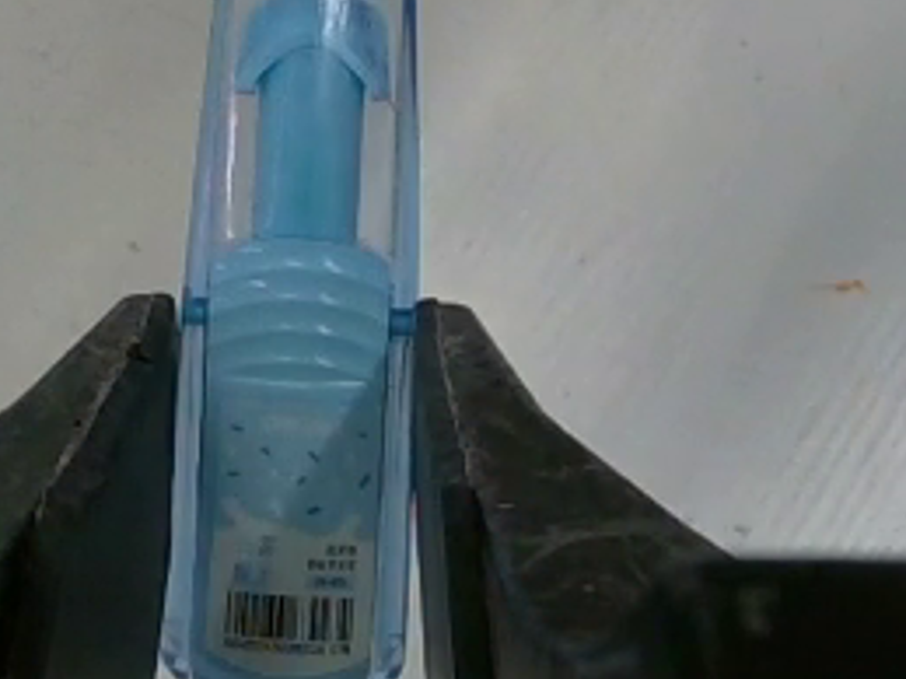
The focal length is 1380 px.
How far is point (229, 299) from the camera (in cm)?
13.9
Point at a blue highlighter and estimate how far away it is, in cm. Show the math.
Pixel: (285, 596)
Endpoints: (187, 296), (410, 305)
Size in pixels = sqrt((410 - 187)**2 + (305 - 296)**2) = 223 px
Physical size ~ 2.3 cm
Depth = focal length * physical size / size in pixels = 1380 * 2.3 / 223 = 14.2 cm
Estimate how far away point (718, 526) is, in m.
0.312
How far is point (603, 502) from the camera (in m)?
0.090
